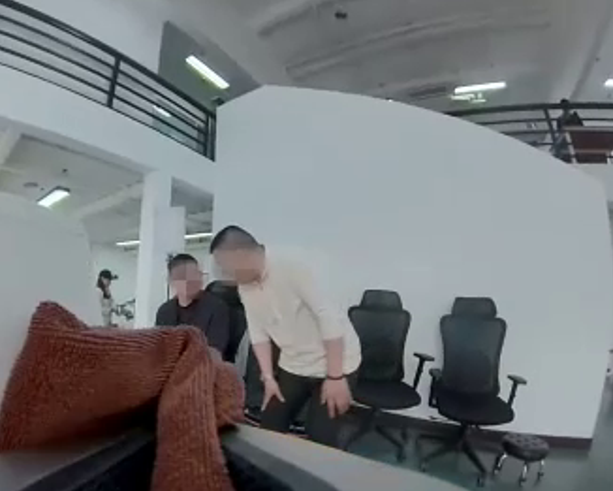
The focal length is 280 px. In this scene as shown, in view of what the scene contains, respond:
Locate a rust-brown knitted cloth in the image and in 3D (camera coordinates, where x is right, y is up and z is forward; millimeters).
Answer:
(188, 459), at (-29, -63, 64)

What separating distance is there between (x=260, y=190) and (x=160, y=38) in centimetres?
247.7

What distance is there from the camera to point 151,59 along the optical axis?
2836 mm

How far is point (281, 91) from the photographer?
328.4cm

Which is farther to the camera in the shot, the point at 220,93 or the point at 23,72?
the point at 220,93

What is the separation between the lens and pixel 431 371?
6.104ft

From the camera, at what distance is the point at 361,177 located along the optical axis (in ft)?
8.993

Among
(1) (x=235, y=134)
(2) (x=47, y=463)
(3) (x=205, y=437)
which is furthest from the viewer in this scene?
(1) (x=235, y=134)

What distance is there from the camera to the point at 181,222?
225.3cm

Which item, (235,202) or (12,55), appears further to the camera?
(235,202)

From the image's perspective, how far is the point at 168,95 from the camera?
3.021 metres

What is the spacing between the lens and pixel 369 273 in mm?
2517

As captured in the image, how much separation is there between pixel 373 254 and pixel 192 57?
11.782 feet

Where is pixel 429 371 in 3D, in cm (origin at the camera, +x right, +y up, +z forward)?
(85.9, -78.7, 186.8)

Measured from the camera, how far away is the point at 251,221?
300.4cm

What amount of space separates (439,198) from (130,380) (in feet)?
8.888

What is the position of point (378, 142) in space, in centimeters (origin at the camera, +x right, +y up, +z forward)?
(69.7, 94.3, 275.8)

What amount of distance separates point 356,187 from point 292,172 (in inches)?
26.22
